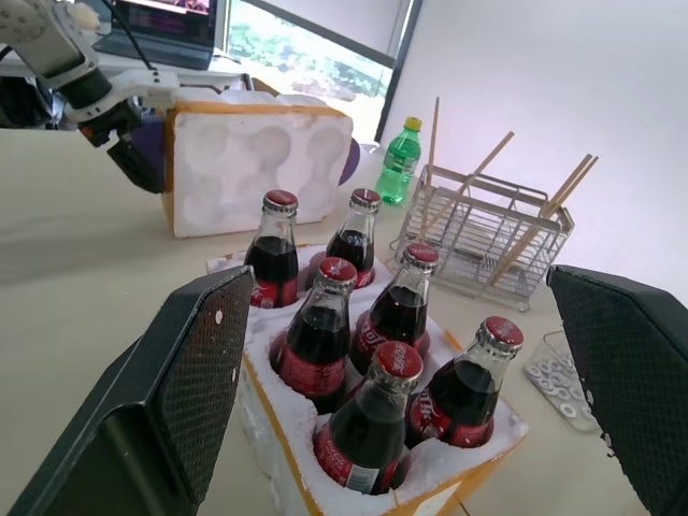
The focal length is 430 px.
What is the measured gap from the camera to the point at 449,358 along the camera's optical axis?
0.352m

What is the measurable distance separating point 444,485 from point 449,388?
0.060 meters

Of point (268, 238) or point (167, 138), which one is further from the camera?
point (167, 138)

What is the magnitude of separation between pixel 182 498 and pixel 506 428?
292 millimetres

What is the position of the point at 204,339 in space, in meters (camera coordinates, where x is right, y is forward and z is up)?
(-0.023, 0.072, -0.014)

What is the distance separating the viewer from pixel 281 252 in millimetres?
358

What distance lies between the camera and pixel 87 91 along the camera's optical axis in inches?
16.17

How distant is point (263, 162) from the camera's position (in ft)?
1.851

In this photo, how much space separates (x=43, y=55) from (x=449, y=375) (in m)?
0.440

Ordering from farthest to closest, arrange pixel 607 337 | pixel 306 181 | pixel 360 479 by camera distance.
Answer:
pixel 306 181
pixel 360 479
pixel 607 337

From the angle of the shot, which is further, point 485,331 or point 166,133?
point 166,133

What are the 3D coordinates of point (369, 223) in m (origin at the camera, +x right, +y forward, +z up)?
(0.028, 0.403, 0.033)

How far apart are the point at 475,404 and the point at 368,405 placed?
88 millimetres

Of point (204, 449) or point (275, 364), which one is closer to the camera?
point (204, 449)

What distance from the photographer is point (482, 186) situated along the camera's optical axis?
0.612 meters

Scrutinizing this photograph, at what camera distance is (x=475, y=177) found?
610mm

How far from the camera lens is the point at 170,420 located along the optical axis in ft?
0.199

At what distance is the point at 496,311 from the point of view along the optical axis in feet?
2.007

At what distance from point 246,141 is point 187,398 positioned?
0.503 metres

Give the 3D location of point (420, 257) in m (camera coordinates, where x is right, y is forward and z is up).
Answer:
(0.061, 0.319, 0.000)

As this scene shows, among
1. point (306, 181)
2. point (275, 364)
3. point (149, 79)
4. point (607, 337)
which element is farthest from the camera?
point (306, 181)

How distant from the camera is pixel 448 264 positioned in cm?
63.5

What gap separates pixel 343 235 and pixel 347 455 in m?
0.208
